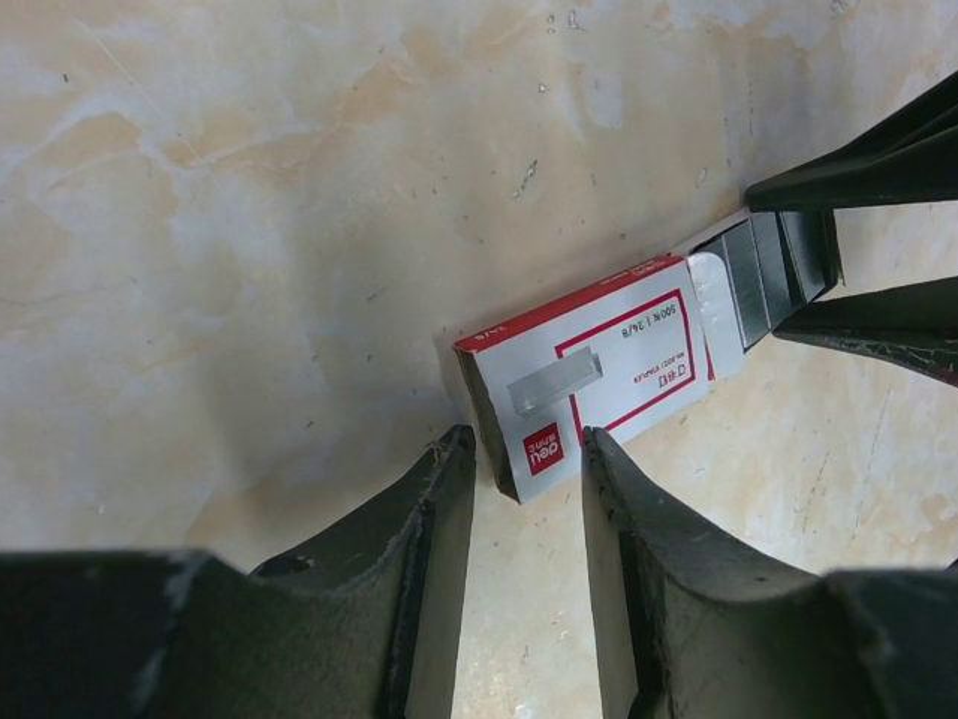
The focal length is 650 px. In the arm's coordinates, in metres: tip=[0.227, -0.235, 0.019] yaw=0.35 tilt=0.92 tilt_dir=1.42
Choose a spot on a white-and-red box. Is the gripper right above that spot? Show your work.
White-and-red box: pixel (595, 363)
Going straight down, the gripper lands at: (523, 443)
Offset right in the image ~ 0.019 m
Offset up in the image ~ 0.017 m
Image right, in the arm's axes = (cos(yaw), sin(yaw)) = (cos(0.35), sin(0.35)) = (0.939, 0.343)
Image up, in the arm's axes = (-sin(yaw), cos(yaw)) = (-0.343, 0.939)
Move = offset right * image right + offset up * image up = 0.019 * (0.939, 0.343) + 0.017 * (-0.343, 0.939) = (0.012, 0.022) m
Target = tip + move = (0.227, -0.235) + (0.012, 0.022) = (0.239, -0.213) m
Length of the move = sqrt(0.012**2 + 0.022**2) = 0.025 m
Lined up (within 0.02 m)? 0.025 >= 0.02, so no
